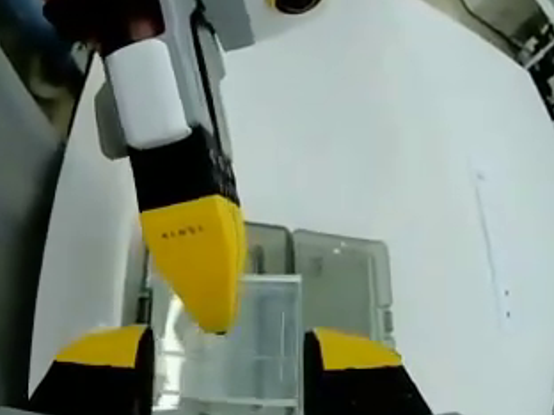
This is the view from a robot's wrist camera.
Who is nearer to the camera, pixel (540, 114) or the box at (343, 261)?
box at (343, 261)

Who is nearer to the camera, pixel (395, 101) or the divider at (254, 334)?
divider at (254, 334)

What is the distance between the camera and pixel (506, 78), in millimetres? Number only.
843

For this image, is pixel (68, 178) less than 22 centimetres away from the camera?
No

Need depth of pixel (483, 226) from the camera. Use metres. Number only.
0.524

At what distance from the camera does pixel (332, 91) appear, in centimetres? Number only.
47.5

